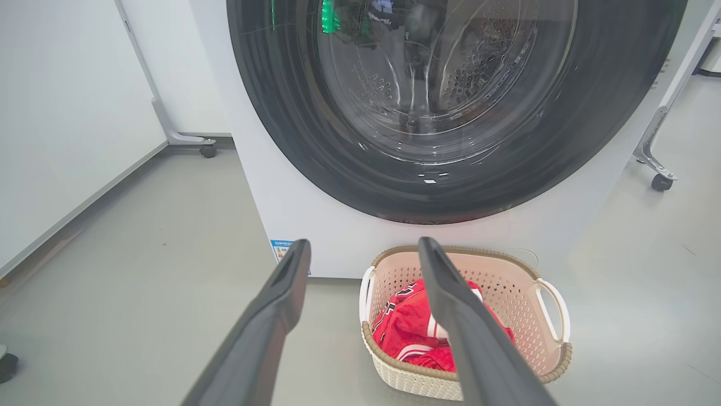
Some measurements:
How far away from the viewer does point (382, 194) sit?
16.9 inches.

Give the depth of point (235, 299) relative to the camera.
20.4 inches.

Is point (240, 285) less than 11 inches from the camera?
No.

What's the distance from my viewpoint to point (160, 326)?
18.2 inches.

